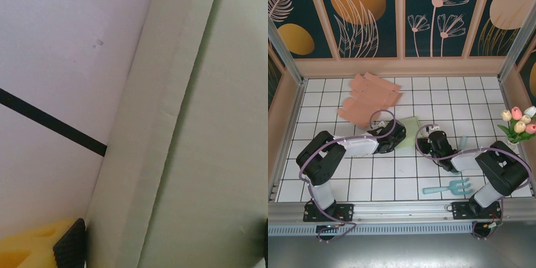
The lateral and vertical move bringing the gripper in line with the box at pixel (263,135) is 2.9 cm right and 3.0 cm up.
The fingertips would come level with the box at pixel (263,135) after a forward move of 1.2 cm.
